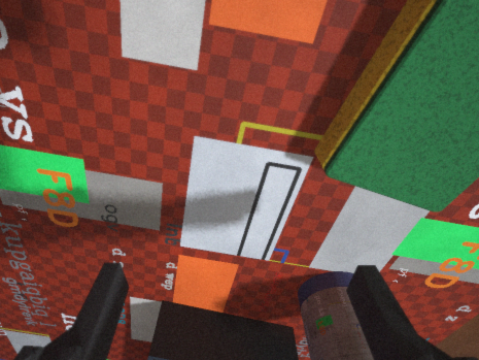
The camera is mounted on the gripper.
<question>If you want to line up with the sponge, is it a left or a right move?</question>
<answer>right</answer>
<question>How much further along its pointing direction must the tool tip go to reach the level of the sponge in meters? Roughly is fine.</question>
<answer>0.04</answer>
<question>Is the surface at (38, 309) rightward of where the gripper currently is? (yes/no)</question>
<answer>No.</answer>
<question>How far forward of the tool tip is the surface at (29, 304), along the tool axis in meters? Roughly is fine.</question>
<answer>0.07</answer>
<question>What lateral offset do the fingertips have to make up to be aligned with the surface at (29, 304) in meters? Roughly is fine. Positive means left.</question>
<answer>+0.22</answer>
